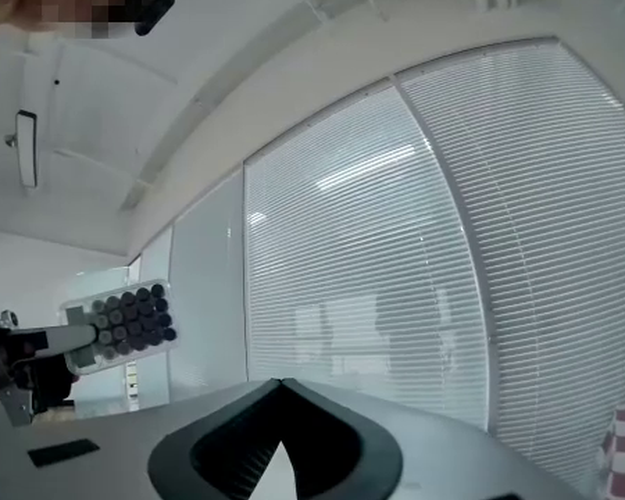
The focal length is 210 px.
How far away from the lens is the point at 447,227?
0.682m

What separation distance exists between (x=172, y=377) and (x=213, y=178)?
5.257 feet

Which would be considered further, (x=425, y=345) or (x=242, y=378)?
(x=242, y=378)

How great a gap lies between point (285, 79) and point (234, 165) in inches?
29.09

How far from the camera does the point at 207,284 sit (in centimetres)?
123.0

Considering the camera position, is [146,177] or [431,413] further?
[146,177]

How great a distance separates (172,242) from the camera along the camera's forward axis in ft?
5.242

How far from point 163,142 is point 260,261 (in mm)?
2226

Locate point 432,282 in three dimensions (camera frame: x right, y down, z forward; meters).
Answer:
(0.411, 0.104, 0.668)

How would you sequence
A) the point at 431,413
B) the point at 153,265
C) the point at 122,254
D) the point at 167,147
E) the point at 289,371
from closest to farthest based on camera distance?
the point at 431,413, the point at 289,371, the point at 153,265, the point at 167,147, the point at 122,254

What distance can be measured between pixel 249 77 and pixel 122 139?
1.630 m

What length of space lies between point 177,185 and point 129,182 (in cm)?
139.2

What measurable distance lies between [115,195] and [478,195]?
400.7 cm

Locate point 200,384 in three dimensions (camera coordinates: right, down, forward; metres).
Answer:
(-0.719, 0.871, 1.086)

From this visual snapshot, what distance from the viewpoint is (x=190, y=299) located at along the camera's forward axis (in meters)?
1.296

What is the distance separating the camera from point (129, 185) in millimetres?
2351

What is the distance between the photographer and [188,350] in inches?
47.55

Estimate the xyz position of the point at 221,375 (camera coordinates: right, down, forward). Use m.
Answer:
(-0.517, 0.725, 1.012)

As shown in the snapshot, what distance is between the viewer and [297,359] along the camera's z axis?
825 millimetres

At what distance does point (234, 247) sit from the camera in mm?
1170

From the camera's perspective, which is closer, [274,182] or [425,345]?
[425,345]

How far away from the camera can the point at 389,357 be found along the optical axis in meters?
0.671

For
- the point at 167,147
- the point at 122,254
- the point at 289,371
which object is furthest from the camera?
the point at 122,254
